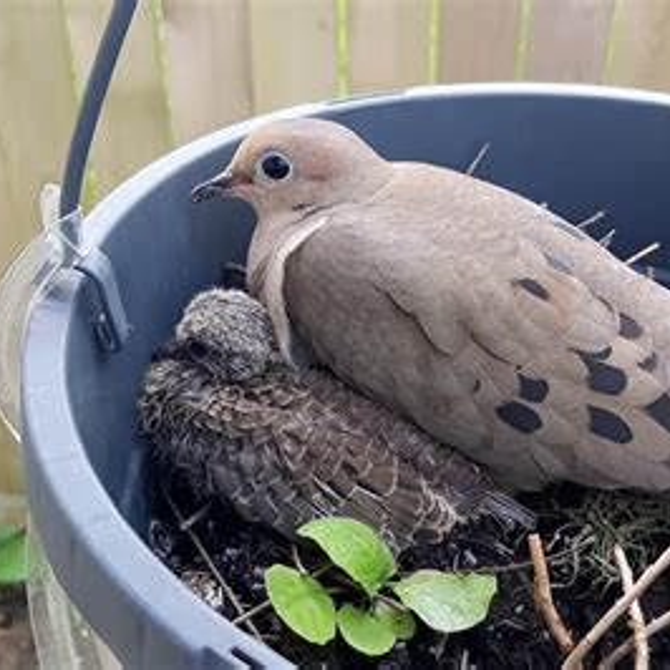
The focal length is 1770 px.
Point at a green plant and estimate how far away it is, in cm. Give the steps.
Position in the image: (371, 593)
Edges: (265, 580), (487, 605)
Size in pixels = √((487 - 265)² + (605 - 580)²) = 223 px
Physical size ≈ 5.9 cm
Depth = focal length × physical size / size in pixels = 1770 × 5.9 / 223 = 46.8 cm
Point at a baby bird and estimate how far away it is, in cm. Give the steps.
Position in the image: (295, 437)
Edges: (149, 366), (527, 522)
Size in pixels = √((527 - 149)² + (522 - 366)²) = 409 px
Physical size ≈ 11.8 cm
Depth = focal length × physical size / size in pixels = 1770 × 11.8 / 409 = 51.1 cm
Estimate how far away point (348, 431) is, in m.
0.51
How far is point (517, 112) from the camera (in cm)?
58.5
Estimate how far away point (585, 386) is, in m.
0.50
